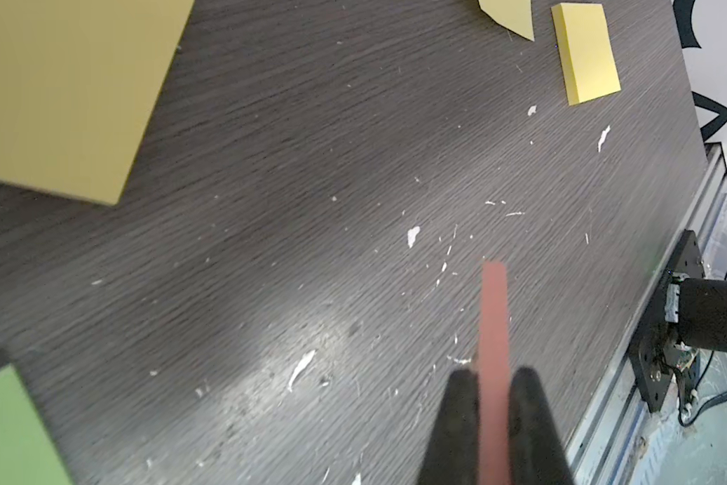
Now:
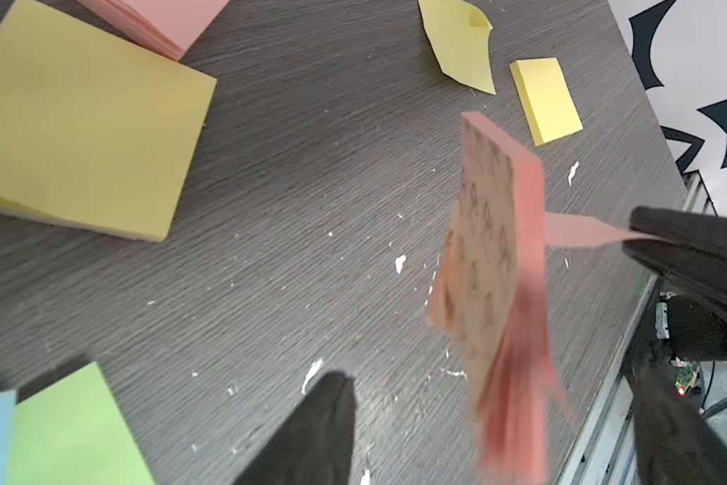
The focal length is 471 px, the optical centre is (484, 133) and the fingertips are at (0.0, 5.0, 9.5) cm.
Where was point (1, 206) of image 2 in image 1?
out of view
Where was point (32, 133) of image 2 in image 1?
out of view
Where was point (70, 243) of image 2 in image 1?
out of view
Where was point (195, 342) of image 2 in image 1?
[155, 332]
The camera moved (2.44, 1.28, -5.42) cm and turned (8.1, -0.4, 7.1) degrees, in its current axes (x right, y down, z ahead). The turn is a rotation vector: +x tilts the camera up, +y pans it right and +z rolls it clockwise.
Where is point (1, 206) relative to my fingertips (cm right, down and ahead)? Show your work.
In image 1: out of view, so can't triangulate
Depth ≈ 16.2 cm
Right of the camera = (x - centre x) × depth / focal length = (1 - 484) × 16.2 / 471 = -16.6 cm
Down from the camera = (y - centre y) × depth / focal length = (206 - 133) × 16.2 / 471 = 2.5 cm
Offset = (right, down, depth) - fingertips = (-16.6, 2.5, 16.2) - (0.0, 5.0, 9.5) = (-16.6, -2.5, 6.7) cm
Between the fingers? no
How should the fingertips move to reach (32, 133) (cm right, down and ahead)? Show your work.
In image 1: out of view, so can't triangulate
Depth ≈ 17.0 cm
Right of the camera = (x - centre x) × depth / focal length = (32 - 484) × 17.0 / 471 = -16.3 cm
Down from the camera = (y - centre y) × depth / focal length = (133 - 133) × 17.0 / 471 = 0.0 cm
Offset = (right, down, depth) - fingertips = (-16.3, 0.0, 17.0) - (0.0, 5.0, 9.5) = (-16.3, -5.0, 7.5) cm
Between the fingers? no
